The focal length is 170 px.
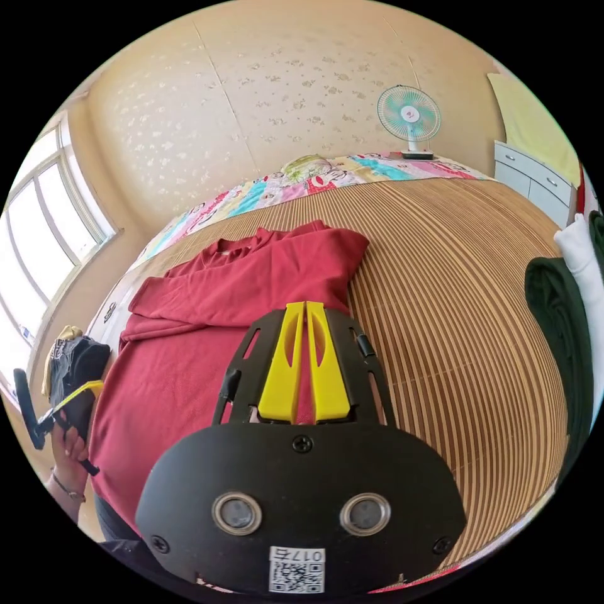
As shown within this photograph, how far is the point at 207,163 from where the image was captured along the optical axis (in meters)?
1.008

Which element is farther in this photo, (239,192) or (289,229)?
(239,192)

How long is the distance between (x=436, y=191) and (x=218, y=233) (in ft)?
2.462

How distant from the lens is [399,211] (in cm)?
34.9

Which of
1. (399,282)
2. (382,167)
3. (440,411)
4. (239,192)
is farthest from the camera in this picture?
(239,192)

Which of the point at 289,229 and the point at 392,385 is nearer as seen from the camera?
the point at 392,385

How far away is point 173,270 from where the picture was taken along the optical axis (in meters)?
0.403

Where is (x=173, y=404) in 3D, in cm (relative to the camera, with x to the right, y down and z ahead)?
(-17.6, 13.3, 17.9)

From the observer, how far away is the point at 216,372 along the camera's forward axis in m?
0.202

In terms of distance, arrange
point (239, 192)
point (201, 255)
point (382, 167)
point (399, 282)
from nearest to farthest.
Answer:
point (399, 282)
point (201, 255)
point (382, 167)
point (239, 192)

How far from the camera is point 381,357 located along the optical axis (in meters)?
0.169

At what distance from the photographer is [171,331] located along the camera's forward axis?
0.257 metres

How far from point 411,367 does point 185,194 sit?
1.867m

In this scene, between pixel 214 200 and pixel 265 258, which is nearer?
pixel 265 258

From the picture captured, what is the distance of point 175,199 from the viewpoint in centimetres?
118.0

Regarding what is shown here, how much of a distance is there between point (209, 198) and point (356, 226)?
1.507 metres

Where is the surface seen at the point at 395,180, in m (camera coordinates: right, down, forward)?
(0.346, -0.472, 0.501)

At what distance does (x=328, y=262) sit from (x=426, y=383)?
17.9cm

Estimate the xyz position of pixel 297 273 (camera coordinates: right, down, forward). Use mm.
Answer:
(-6, -43, 225)

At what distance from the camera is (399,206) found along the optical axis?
368mm

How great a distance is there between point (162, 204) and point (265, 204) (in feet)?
4.629

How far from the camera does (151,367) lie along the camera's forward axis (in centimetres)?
22.6

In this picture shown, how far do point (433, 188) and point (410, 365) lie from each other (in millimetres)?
617
